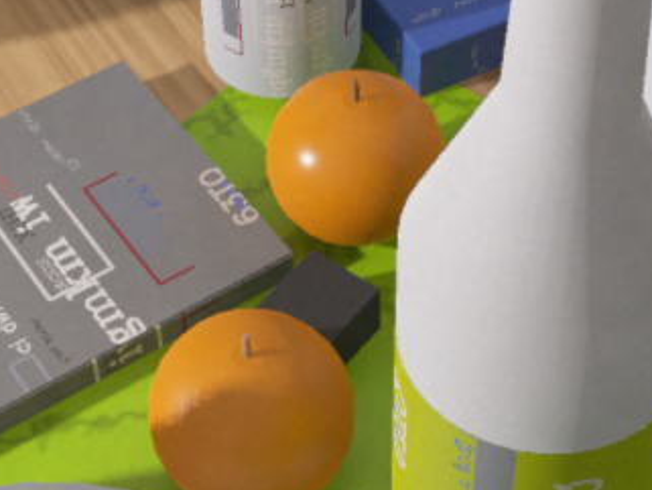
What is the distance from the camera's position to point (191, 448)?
574 mm

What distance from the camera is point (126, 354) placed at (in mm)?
649

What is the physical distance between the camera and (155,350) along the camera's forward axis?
0.658 m

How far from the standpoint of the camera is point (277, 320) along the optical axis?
592 millimetres

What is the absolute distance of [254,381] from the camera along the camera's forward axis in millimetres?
572
